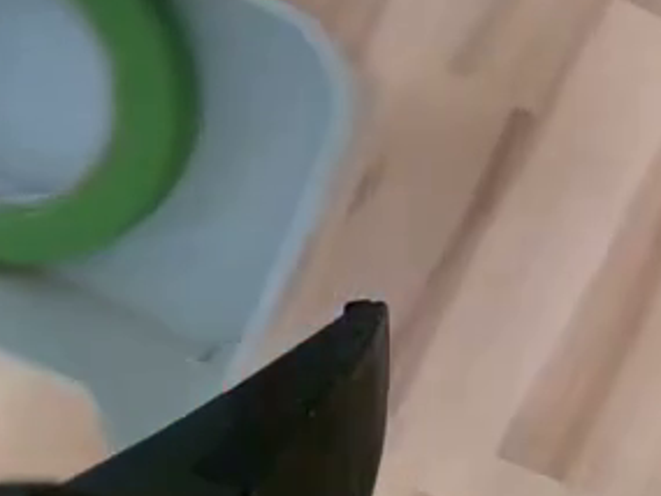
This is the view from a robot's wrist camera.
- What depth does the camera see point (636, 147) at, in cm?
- 25.8 cm
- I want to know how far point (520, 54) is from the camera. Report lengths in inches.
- 10.2 in
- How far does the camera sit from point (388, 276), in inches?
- 11.4 in
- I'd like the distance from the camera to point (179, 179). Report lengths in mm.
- 296 mm
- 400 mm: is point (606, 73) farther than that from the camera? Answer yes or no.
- no
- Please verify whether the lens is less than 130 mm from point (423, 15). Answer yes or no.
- no
